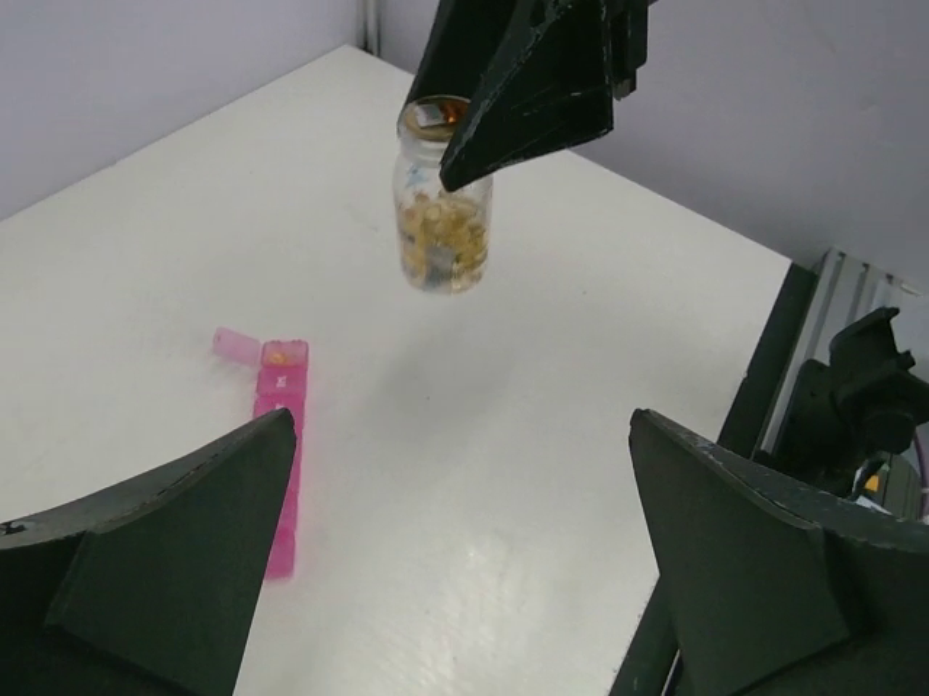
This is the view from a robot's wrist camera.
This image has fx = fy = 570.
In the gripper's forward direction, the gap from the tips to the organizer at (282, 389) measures 194 millimetres.
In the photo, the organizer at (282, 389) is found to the left of the gripper.
